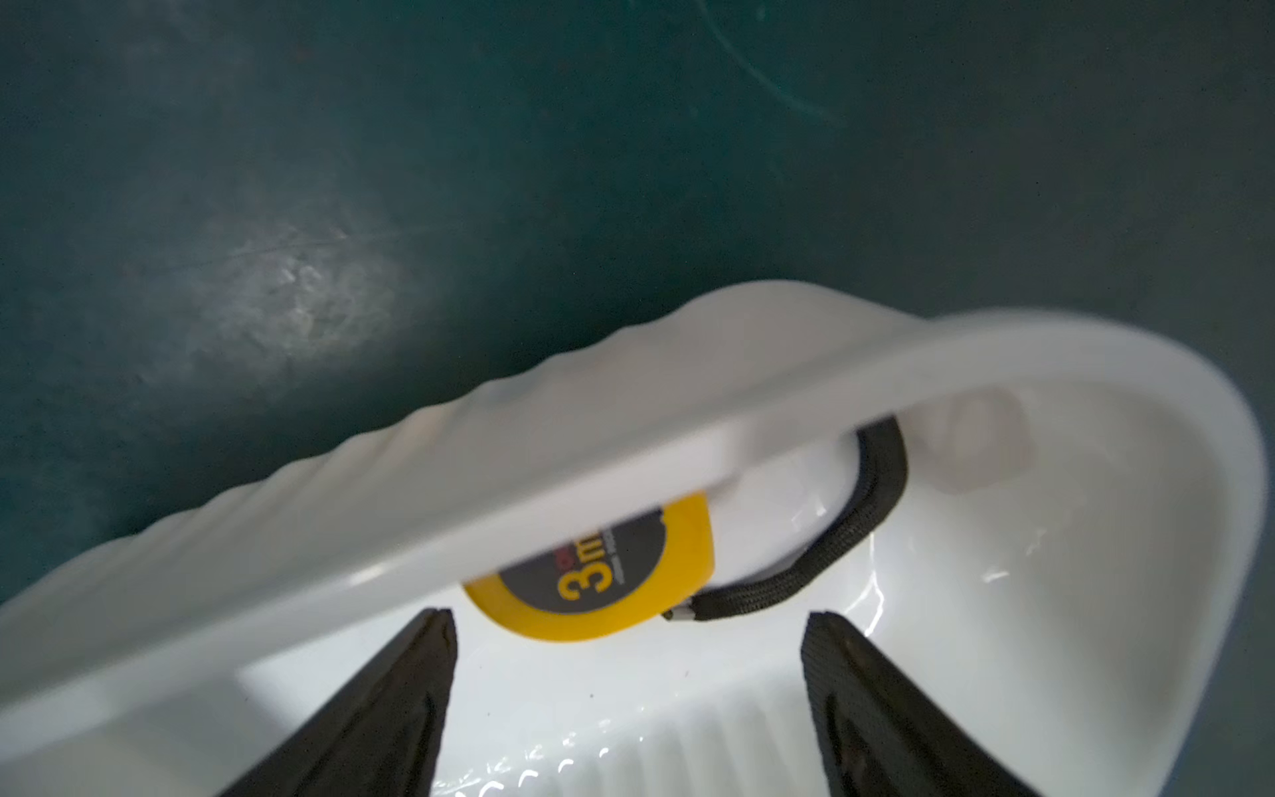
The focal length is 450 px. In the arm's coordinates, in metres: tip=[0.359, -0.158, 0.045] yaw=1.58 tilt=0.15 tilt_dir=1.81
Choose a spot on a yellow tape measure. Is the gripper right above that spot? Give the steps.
Yellow tape measure: at (592, 587)
Going straight down, the gripper lands at: (627, 610)
Gap right in the picture ≈ -0.008 m
Gap up in the picture ≈ 0.008 m
Picture right, in the arm's axes = (cos(yaw), sin(yaw)) = (cos(1.58), sin(1.58)) = (-0.009, 1.000)
Picture up, in the arm's axes = (-sin(yaw), cos(yaw)) = (-1.000, -0.009)
Move = gap right · picture right + gap up · picture up = -0.008 · (-0.009, 1.000) + 0.008 · (-1.000, -0.009) = (-0.008, -0.008) m
Target = tip + move = (0.359, -0.158) + (-0.008, -0.008) = (0.351, -0.166) m
Length of the move = √((-0.008)² + (-0.008)²) = 0.011 m
Lined up (within 0.02 m)? 0.011 < 0.02, so yes
